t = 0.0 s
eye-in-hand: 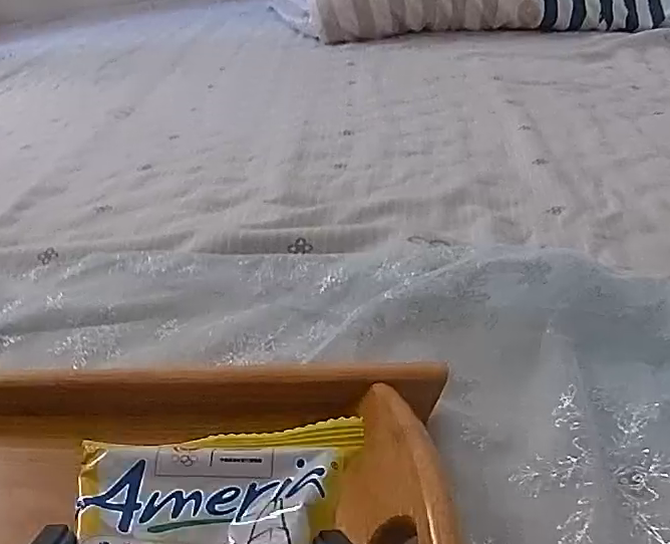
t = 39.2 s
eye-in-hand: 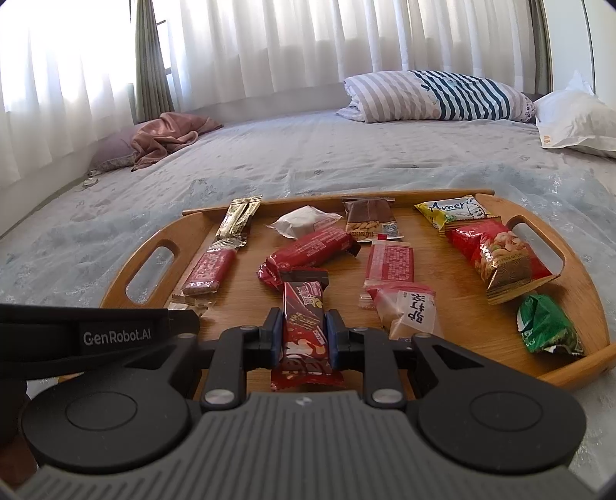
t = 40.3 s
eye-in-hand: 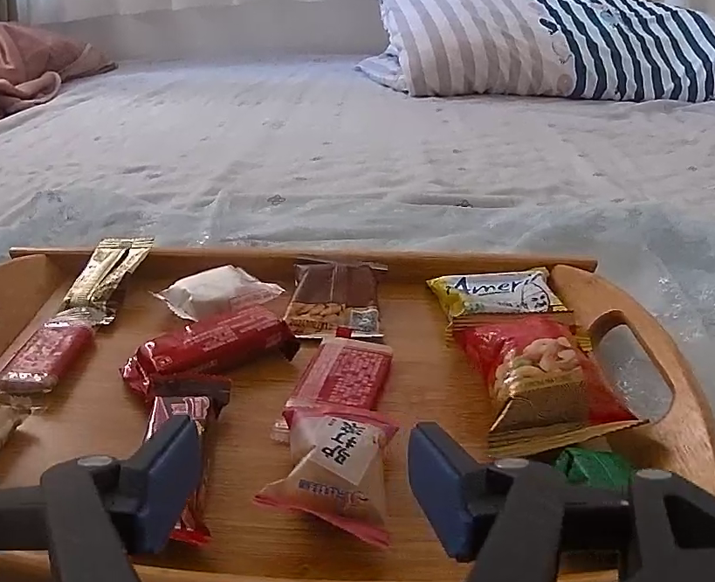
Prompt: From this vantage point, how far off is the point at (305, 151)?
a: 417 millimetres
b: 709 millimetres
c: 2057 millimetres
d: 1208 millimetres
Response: b

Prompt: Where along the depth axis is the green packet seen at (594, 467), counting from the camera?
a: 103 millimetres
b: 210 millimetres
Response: b

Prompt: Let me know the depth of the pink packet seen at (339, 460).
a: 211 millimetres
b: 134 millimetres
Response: a

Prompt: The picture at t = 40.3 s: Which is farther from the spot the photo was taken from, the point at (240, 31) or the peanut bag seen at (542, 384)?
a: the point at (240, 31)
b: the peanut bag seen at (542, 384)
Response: a

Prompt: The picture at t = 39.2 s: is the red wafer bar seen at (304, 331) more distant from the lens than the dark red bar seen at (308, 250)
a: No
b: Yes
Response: a

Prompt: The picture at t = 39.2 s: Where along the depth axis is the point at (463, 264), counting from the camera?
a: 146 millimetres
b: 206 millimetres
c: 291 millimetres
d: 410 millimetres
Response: b

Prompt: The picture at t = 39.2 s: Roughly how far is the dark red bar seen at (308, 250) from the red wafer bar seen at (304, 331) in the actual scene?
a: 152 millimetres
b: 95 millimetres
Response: b

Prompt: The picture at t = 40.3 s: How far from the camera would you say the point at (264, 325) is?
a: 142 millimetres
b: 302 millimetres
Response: b

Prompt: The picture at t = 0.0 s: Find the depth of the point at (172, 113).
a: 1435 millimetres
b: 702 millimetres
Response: b

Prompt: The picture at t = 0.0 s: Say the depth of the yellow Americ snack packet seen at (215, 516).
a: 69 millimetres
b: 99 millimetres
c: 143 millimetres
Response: c

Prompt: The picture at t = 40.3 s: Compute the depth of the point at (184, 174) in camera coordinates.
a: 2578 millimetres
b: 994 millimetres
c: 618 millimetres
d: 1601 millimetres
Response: c

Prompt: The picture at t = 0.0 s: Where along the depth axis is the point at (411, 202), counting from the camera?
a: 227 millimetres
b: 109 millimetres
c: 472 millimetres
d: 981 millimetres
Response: c

